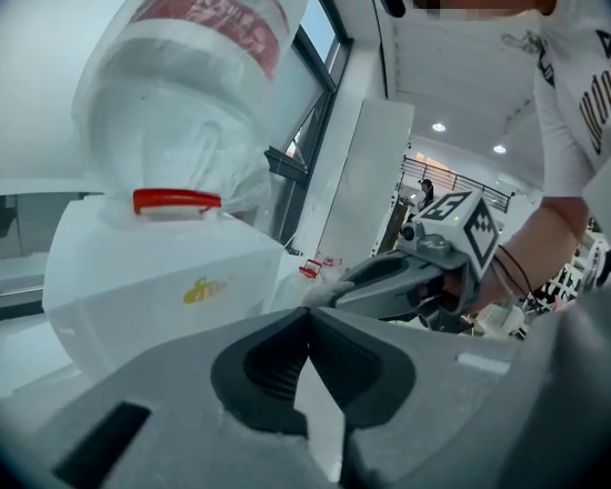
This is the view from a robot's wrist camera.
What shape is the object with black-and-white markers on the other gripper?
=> It is shaped like a cube.
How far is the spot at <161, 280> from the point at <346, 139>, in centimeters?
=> Around 147.0 cm.
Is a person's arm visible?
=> Yes, on the right.
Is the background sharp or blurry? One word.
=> Blurry
